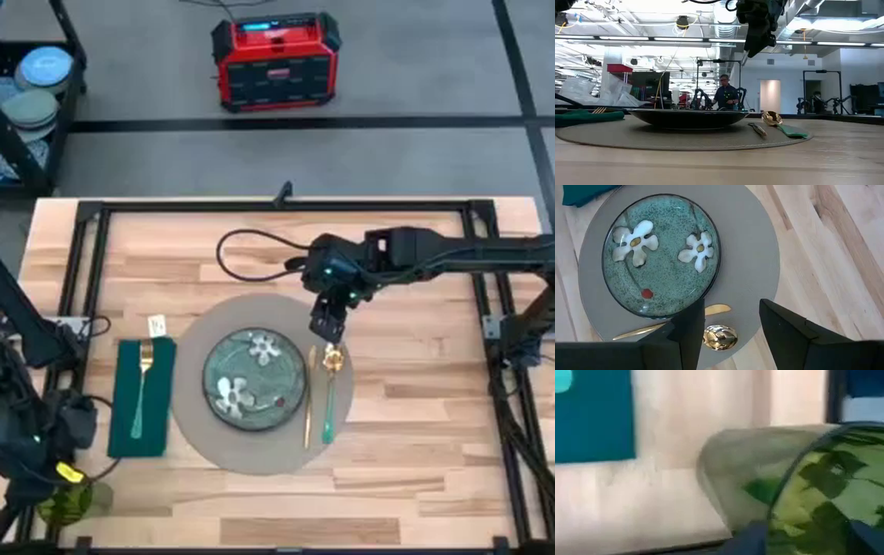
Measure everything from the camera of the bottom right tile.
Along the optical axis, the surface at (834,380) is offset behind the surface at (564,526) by 40 mm.
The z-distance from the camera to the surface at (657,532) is 271 mm.
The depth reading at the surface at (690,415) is 265 mm.
